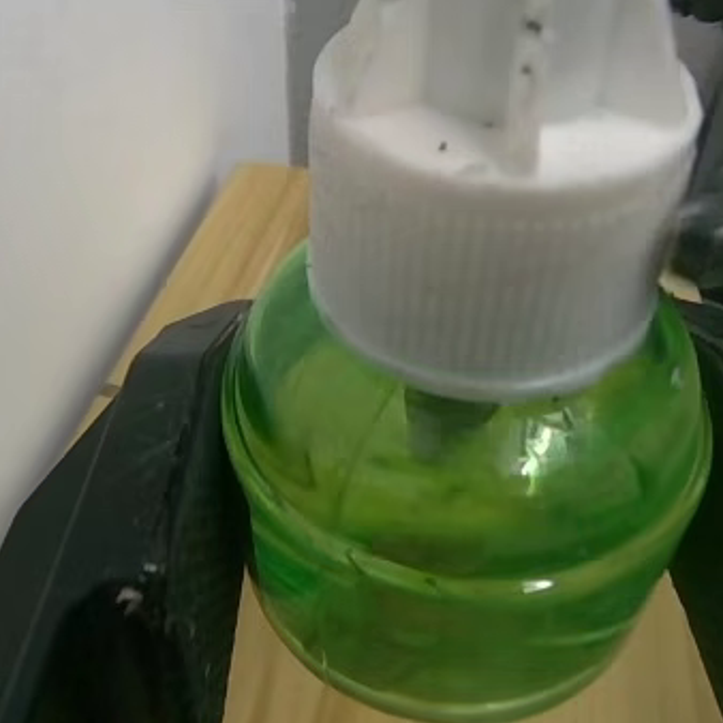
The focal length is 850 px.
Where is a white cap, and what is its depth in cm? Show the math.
Location: (441, 80)
Endpoints: (317, 70), (683, 70)
Span in pixels = 683 - 317 = 366 px
True span ~ 2.5 cm
Distance = focal length * true span / span in pixels = 850 * 2.5 / 366 = 5.8 cm
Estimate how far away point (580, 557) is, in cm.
6.3
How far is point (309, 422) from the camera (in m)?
0.064
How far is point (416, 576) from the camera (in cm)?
6.2
